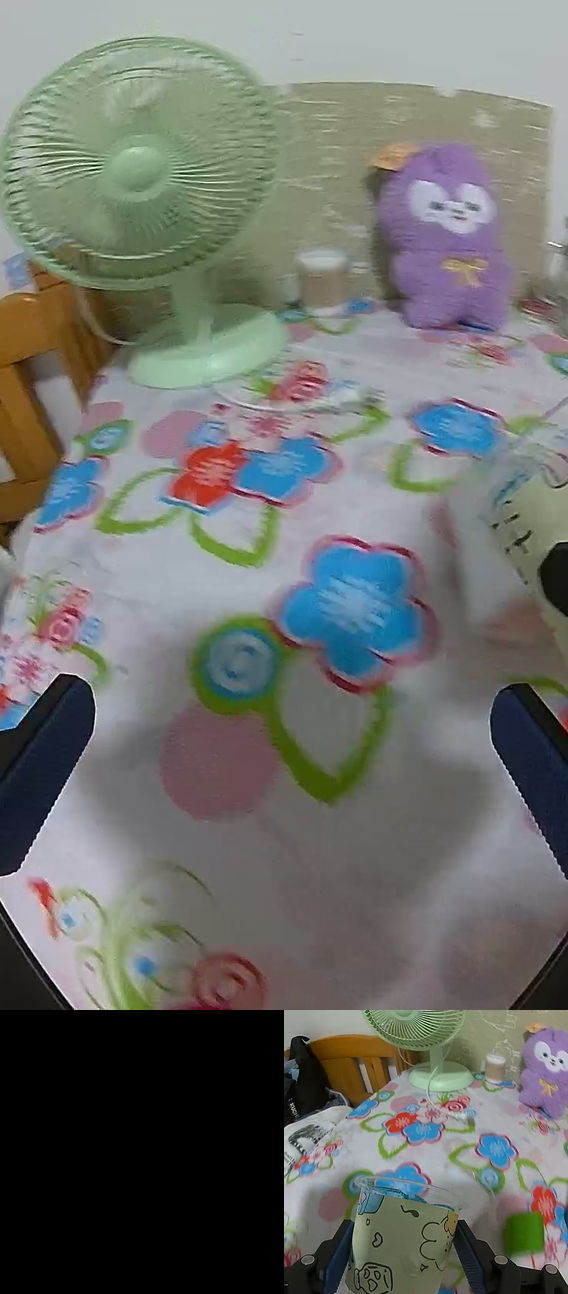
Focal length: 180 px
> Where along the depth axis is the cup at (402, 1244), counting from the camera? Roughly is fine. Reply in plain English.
The camera is separated from the cup at (402, 1244) by 8 centimeters.
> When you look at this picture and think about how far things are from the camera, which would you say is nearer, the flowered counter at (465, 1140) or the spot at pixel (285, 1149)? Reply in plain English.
Depth-wise, of the flowered counter at (465, 1140) and the spot at pixel (285, 1149), the nearer is the flowered counter at (465, 1140).
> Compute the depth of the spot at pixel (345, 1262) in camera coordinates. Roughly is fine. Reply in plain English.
The spot at pixel (345, 1262) sits 8 centimeters from the camera.
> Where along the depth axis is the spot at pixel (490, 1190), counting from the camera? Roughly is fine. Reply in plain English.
The spot at pixel (490, 1190) has a depth from the camera of 25 centimeters.
